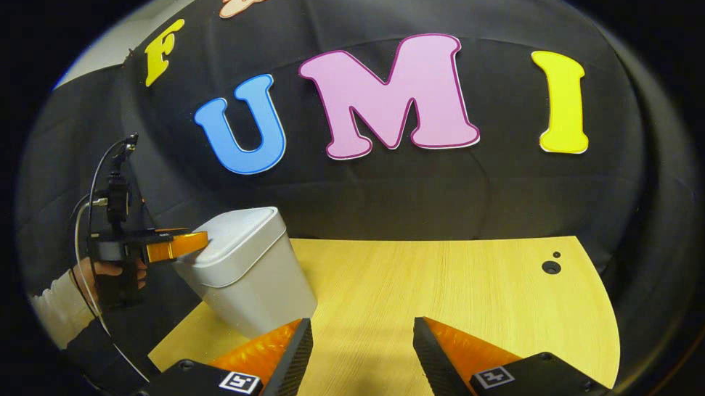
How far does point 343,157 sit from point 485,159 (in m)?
0.363

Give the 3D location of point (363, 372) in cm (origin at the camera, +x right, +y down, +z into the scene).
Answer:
(2.3, 37.1, 31.9)

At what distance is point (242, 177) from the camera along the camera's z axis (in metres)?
0.712

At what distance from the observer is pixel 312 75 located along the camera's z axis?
0.501m

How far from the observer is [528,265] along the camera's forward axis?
47.3 centimetres

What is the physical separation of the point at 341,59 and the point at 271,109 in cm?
24.8

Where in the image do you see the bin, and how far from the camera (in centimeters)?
[249,276], 36.4 centimeters

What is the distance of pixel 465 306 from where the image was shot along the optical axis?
417mm

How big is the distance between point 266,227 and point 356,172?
303 mm

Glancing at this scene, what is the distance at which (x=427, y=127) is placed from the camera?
0.496m

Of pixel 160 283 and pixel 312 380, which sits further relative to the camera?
pixel 160 283

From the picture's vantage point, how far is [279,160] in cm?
65.4

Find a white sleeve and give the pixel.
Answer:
(56, 304)

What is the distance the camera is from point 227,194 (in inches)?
30.10

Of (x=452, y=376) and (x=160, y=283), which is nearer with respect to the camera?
(x=452, y=376)

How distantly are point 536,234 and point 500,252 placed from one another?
0.492 feet

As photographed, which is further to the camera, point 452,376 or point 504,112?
point 504,112

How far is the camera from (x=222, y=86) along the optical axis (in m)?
0.543

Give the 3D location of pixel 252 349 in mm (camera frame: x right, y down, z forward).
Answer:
(-54, 89, 89)

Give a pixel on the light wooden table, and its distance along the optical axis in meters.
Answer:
(449, 284), 0.496 meters
